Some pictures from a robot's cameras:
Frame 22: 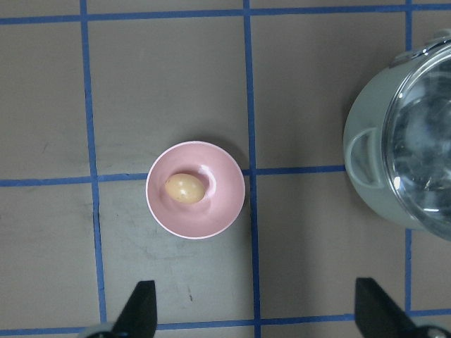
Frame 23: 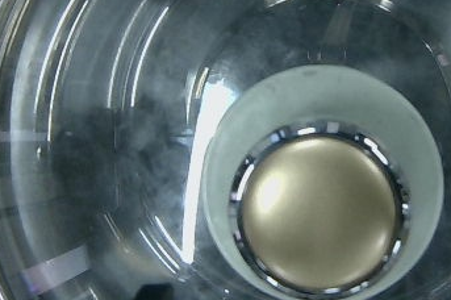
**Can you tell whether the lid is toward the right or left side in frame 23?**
Right

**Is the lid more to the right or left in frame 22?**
Right

